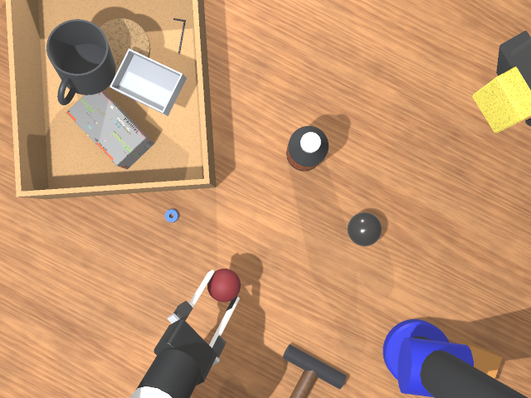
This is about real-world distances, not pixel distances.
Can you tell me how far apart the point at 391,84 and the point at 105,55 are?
486mm

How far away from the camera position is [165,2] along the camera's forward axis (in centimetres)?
105.2

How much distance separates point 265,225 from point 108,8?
0.47 m

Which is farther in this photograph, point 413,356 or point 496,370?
point 496,370

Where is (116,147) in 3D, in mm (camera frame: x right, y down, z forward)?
(-242, -84, 968)

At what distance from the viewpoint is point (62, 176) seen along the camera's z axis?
1.04 metres

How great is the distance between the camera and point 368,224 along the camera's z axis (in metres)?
0.98

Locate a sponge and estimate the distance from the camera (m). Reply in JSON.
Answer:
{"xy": [504, 100], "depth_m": 0.721}

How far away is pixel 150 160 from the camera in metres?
1.04

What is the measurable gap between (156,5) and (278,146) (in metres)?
0.33

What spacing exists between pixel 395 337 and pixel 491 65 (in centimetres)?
50.3

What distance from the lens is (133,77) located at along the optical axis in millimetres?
979

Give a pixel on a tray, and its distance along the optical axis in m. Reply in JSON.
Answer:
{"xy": [148, 82], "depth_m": 0.974}

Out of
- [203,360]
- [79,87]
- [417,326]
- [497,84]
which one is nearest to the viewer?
[497,84]

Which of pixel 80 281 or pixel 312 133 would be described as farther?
pixel 80 281

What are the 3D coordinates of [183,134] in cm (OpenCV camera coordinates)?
(-14.3, -11.2, 104.4)

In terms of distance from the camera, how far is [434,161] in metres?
1.04

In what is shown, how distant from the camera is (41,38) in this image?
1.05m

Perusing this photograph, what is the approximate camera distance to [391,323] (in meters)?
1.03
